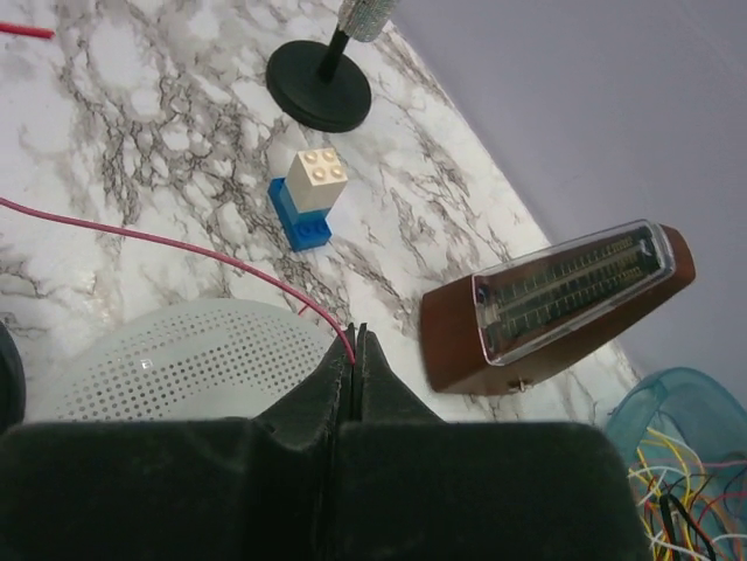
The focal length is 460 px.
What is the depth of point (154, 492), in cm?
3.1
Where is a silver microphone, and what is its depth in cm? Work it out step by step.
Position in the image: (364, 18)
Endpoints: (340, 21), (386, 21)
Size in the image = 386 - 340 = 46 px
True size: about 3.9 cm
Depth = focal length * true size / size in the image = 460 * 3.9 / 46 = 39.0 cm
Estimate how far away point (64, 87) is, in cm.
37.2
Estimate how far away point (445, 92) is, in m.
0.59
